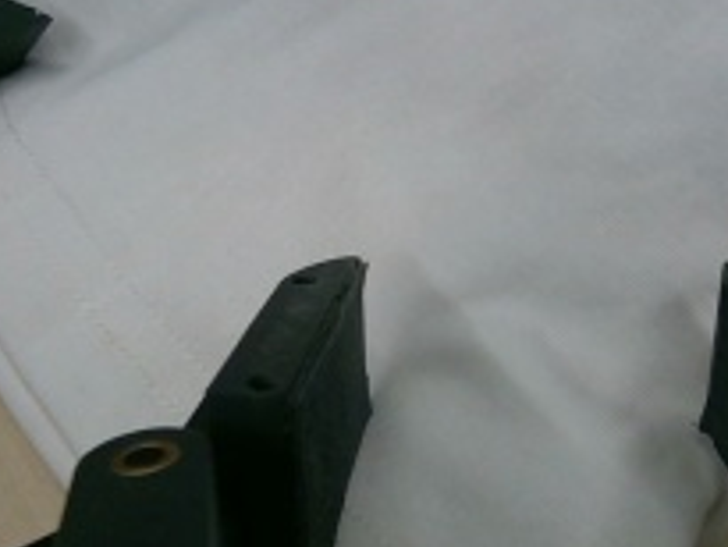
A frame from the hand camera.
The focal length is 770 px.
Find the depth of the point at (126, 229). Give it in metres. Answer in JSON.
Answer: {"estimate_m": 0.154}
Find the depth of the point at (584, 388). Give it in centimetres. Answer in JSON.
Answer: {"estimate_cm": 10.1}
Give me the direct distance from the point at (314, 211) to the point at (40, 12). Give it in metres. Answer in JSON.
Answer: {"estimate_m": 0.090}
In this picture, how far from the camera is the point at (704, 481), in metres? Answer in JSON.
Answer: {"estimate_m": 0.094}
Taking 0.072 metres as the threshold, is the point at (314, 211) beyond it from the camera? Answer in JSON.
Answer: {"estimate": true}
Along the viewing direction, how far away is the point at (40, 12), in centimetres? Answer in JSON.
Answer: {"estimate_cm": 18.2}
